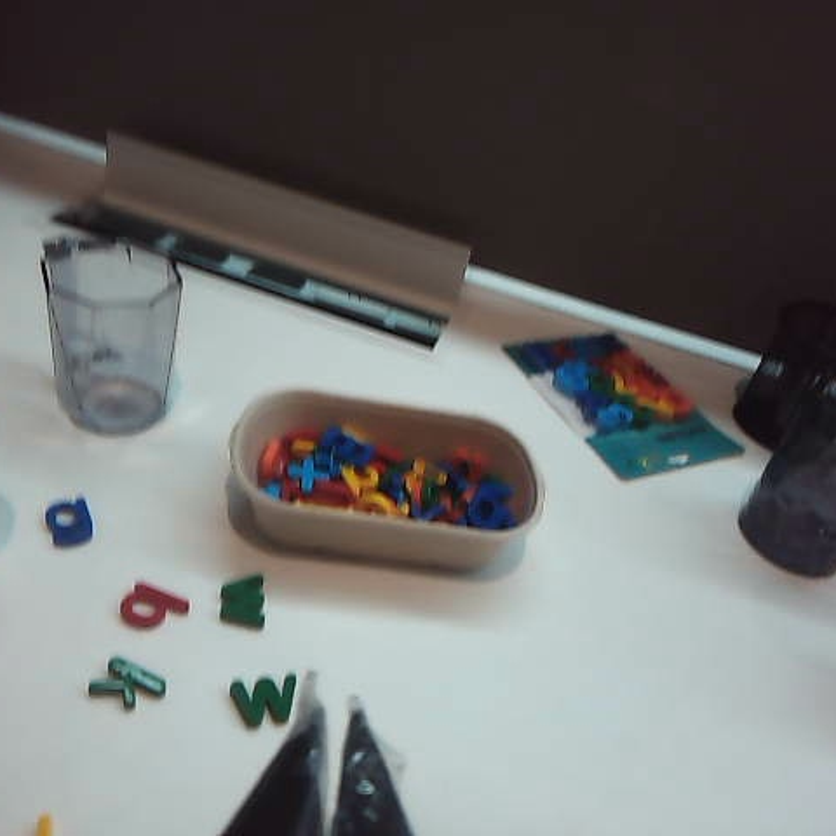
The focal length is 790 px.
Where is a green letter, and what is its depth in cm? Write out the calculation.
Location: (260, 699)
Edge pixels: (235, 704), (292, 698)
Span in pixels = √((292 - 235)² + (704 - 698)²) = 57 px
Real span ≈ 2.7 cm
Depth = focal length · real span / span in pixels = 790 · 2.7 / 57 = 37.4 cm
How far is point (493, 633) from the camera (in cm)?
45.3
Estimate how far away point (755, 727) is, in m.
0.436
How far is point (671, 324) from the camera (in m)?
0.742
